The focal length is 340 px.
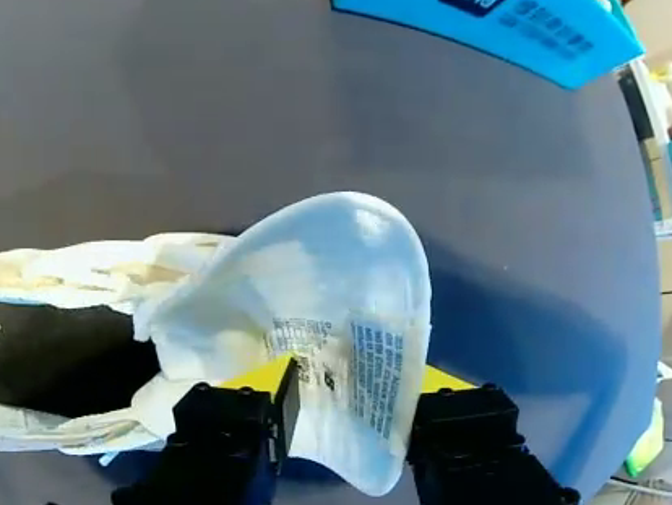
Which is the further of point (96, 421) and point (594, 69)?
point (594, 69)

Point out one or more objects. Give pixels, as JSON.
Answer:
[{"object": "lifted tongue", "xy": [333, 280]}, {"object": "dark insole", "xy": [7, 354]}]

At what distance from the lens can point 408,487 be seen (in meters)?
0.216

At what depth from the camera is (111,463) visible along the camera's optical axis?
145mm

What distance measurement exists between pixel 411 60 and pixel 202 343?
0.265 metres

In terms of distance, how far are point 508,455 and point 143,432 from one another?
15.9 centimetres

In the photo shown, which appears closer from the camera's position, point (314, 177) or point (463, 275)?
point (314, 177)

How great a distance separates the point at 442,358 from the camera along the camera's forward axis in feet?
0.776

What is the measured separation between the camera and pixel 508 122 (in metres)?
0.292

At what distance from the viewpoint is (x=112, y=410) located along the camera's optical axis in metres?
0.145

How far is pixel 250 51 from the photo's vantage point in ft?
0.674

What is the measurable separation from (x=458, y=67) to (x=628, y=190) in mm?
403

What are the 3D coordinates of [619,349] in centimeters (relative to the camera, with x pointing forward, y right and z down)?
(35.2, 40.4, 14.9)

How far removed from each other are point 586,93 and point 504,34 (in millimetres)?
264

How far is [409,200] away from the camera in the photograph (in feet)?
0.783

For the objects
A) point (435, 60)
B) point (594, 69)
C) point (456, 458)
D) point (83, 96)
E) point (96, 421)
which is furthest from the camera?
point (594, 69)

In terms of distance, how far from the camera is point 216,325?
0.144 meters

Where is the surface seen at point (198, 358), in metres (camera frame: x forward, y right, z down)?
(0.149, -0.066, 0.051)
